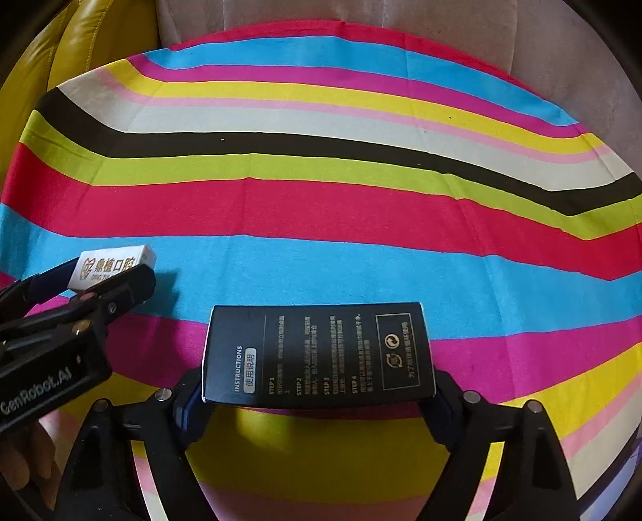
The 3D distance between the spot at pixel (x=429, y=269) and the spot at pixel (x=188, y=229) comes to 170 mm.
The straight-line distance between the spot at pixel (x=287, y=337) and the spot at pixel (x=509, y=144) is 421 mm.
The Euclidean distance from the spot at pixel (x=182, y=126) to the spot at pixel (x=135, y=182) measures 99 mm.
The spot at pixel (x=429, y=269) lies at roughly 148 mm from the camera.
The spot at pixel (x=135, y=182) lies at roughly 193 mm from the camera.
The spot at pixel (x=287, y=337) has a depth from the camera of 83 mm.
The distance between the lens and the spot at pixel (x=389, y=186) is 193 mm.
